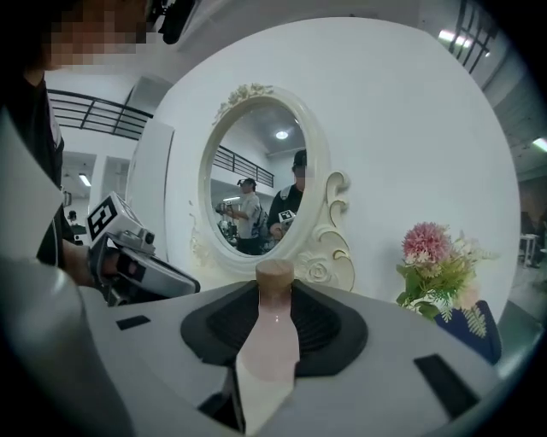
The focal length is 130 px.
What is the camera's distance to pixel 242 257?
0.411 meters

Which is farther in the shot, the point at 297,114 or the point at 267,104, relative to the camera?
the point at 267,104

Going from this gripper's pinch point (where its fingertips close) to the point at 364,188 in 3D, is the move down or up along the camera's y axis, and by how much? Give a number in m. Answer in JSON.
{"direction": "up", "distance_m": 0.119}

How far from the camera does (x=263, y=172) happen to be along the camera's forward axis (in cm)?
39.9

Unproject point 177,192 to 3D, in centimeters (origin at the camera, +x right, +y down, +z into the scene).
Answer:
(-59.8, -15.5, 68.3)

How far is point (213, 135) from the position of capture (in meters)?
0.471

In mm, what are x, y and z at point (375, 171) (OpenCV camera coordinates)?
(230, -103, 239)

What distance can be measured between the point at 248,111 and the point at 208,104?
1.276 ft

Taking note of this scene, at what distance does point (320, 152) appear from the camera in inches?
10.61

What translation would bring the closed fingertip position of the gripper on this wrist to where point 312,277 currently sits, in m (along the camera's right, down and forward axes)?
(0.095, 0.086, 0.168)

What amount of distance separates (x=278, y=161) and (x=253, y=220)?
20.1 cm

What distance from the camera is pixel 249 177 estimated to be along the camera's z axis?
0.427m

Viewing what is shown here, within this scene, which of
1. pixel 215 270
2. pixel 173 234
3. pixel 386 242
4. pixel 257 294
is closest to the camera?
pixel 257 294

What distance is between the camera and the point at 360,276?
0.253 metres

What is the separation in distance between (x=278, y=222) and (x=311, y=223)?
11.0cm

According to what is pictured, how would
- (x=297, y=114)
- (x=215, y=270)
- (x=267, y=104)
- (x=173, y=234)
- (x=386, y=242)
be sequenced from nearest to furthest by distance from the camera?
(x=386, y=242), (x=297, y=114), (x=267, y=104), (x=215, y=270), (x=173, y=234)

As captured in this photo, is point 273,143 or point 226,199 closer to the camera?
point 273,143

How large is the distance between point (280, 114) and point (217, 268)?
1.915 ft

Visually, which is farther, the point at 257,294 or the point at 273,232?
the point at 273,232

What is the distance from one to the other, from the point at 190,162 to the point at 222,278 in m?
0.615

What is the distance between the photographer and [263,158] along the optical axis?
39.7 cm

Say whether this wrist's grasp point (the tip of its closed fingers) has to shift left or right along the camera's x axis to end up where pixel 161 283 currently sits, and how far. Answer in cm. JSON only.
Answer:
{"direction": "left", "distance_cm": 11.5}

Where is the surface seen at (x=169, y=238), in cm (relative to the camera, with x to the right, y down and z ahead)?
(-74.3, 15.1, 76.7)

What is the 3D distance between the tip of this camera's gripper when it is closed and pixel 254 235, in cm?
30.9

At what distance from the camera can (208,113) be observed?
54.5cm

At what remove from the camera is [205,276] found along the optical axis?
0.482 metres

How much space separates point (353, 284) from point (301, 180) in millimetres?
284
